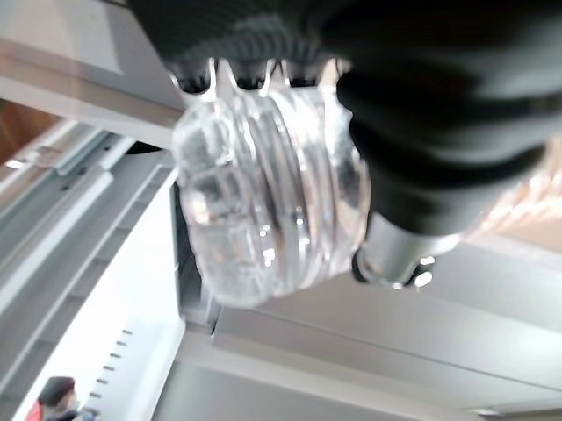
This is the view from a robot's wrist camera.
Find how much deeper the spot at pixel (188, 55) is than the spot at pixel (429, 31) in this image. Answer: 33 millimeters
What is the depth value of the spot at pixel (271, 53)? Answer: 70 millimeters
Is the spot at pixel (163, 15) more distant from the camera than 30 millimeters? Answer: yep
